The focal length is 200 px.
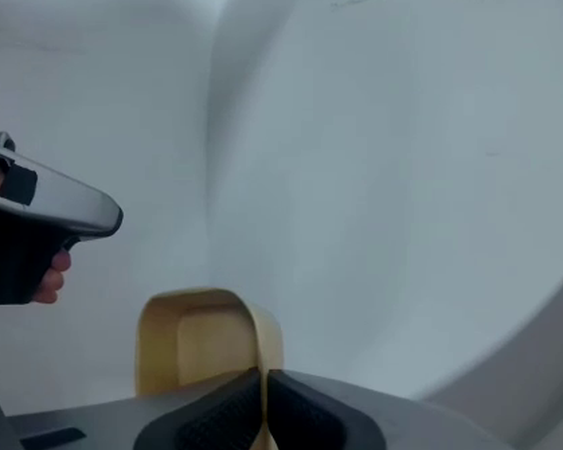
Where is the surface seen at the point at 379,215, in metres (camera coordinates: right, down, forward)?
(0.101, -0.012, 0.204)

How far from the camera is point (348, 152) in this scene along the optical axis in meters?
0.220

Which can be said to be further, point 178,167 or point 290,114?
point 178,167

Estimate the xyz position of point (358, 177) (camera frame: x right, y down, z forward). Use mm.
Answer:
(82, -52, 216)

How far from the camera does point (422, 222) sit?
7.05 inches

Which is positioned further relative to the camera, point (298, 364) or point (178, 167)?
point (178, 167)

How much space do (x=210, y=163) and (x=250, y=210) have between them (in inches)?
5.54

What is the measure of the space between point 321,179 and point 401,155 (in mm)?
89

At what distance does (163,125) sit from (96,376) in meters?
0.552

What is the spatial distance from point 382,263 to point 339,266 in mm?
50

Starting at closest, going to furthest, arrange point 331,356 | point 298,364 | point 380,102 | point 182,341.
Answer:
1. point 182,341
2. point 380,102
3. point 331,356
4. point 298,364

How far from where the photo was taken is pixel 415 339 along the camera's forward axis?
17.9 centimetres

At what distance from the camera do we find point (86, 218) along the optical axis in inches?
3.42

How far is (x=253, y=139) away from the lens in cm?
30.1

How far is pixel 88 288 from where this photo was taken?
10.67 inches

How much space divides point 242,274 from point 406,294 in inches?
9.93

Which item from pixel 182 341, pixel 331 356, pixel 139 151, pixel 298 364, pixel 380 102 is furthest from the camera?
pixel 139 151

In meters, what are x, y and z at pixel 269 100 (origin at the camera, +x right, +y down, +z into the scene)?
(-0.014, -0.179, 0.277)

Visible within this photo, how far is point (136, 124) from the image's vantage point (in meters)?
0.313

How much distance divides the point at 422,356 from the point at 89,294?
1.752ft

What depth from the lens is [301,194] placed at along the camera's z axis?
26.0 cm

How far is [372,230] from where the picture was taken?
20.9 centimetres

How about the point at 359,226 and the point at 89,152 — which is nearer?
the point at 359,226
